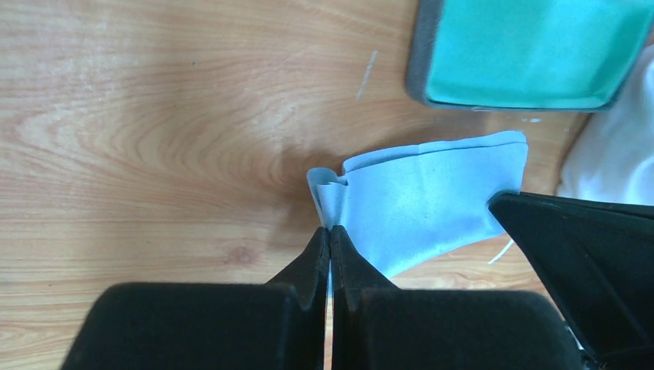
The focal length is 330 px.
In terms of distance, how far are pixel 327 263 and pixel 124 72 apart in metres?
0.094

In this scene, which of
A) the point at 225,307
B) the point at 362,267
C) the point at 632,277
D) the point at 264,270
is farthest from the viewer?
the point at 264,270

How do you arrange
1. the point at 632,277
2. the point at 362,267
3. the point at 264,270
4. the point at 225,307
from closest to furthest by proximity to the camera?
the point at 225,307
the point at 362,267
the point at 632,277
the point at 264,270

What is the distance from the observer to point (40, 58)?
0.102 meters

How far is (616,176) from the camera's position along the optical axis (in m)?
0.219

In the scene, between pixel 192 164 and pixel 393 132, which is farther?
pixel 393 132

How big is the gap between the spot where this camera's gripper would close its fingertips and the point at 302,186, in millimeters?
27

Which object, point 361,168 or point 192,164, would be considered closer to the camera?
point 192,164

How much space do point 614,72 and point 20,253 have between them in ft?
1.063

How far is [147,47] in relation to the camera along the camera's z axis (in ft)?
0.367

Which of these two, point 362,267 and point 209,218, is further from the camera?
point 209,218

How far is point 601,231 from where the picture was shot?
13.9 cm

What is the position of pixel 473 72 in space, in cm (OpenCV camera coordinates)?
(7.4, -6.1, 17.3)

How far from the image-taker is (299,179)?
0.523 ft

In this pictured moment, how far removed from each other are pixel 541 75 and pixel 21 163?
25.1 centimetres

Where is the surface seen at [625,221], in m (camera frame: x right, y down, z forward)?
(0.120, 0.014, 0.134)

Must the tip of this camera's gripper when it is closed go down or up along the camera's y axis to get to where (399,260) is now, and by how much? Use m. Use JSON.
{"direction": "down", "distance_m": 0.019}

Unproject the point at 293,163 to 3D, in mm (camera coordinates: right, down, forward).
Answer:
(-18, -12, 154)

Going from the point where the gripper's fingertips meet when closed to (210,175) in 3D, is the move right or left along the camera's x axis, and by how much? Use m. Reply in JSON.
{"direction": "left", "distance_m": 0.051}

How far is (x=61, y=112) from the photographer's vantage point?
110 mm

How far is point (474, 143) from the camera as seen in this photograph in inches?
6.57

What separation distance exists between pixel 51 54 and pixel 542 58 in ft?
0.750

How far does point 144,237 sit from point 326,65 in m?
0.106

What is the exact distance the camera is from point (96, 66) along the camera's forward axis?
10.8cm

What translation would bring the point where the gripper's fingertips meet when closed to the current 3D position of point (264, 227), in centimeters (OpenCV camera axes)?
(-3.3, 0.1, 1.3)

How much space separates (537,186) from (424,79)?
0.160 m

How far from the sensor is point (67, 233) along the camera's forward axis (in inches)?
4.98
